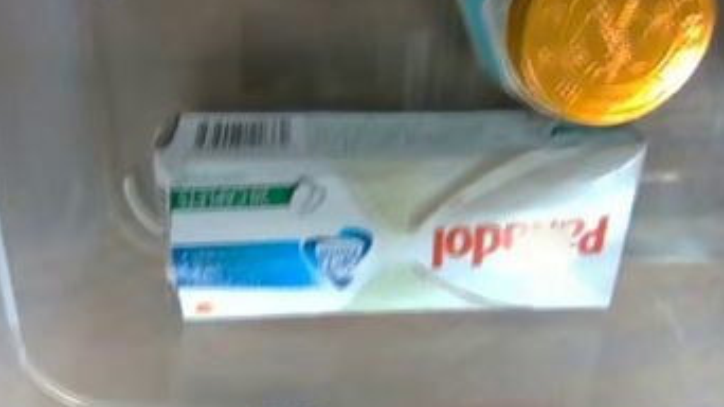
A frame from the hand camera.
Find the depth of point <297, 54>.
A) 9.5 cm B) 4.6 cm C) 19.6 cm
C
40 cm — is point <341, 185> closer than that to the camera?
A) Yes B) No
A
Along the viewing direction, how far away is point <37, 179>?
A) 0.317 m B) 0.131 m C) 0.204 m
C
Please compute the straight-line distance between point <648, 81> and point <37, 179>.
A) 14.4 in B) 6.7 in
B
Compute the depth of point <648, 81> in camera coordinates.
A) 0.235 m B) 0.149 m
B
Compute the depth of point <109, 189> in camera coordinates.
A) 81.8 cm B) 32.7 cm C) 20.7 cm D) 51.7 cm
C
